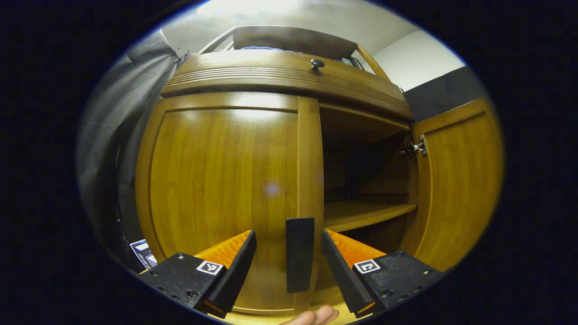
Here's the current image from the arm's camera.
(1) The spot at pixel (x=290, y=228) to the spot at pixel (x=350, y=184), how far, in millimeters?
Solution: 479 mm
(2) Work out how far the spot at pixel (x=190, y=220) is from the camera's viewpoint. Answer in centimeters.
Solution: 13 cm
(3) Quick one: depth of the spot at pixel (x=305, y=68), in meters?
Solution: 0.20 m
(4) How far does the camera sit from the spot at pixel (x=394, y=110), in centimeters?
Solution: 22 cm
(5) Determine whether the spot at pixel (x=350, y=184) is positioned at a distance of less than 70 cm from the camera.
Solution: Yep
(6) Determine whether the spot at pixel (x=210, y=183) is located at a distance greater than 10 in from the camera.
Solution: Nope
